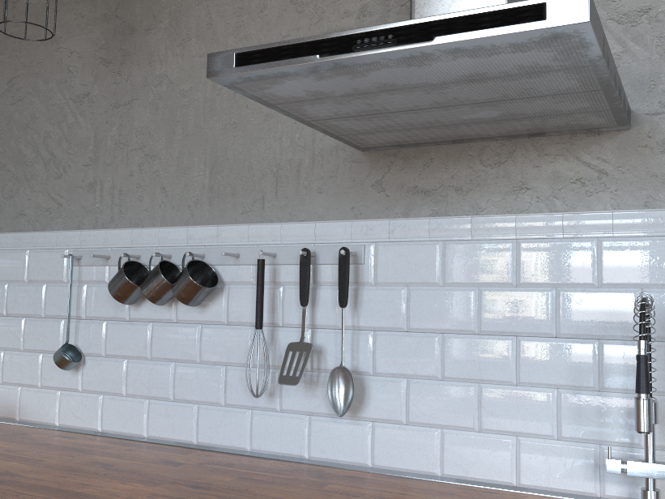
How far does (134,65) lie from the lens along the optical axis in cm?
245

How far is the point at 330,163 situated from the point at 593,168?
0.73 meters

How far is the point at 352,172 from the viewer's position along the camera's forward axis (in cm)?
203

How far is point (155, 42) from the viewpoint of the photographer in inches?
95.0

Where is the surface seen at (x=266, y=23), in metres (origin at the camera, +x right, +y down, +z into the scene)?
(-0.21, -0.70, 2.21)

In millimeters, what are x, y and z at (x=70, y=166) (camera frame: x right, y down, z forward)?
(-928, -294, 2549)

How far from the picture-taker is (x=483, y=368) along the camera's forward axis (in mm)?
1776

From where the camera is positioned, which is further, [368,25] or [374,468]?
[368,25]

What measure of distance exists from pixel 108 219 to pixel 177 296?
52 centimetres

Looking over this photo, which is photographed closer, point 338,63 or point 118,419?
point 338,63

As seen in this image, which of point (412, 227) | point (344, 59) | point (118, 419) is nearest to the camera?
point (344, 59)

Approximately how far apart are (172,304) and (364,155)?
761 mm

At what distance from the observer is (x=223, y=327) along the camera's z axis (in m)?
2.15

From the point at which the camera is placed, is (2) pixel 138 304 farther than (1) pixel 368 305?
Yes

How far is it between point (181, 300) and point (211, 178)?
1.35ft

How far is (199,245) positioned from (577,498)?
1.26 meters

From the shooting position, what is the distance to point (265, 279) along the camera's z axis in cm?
209

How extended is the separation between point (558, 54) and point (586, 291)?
0.68 metres

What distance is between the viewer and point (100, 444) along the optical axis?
2.16 m

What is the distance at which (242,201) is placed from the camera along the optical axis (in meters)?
2.20

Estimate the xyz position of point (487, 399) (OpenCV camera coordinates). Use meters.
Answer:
(0.38, 0.37, 1.77)

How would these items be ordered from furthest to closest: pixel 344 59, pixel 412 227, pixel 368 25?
1. pixel 368 25
2. pixel 412 227
3. pixel 344 59

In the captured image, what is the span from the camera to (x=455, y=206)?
1.89 metres
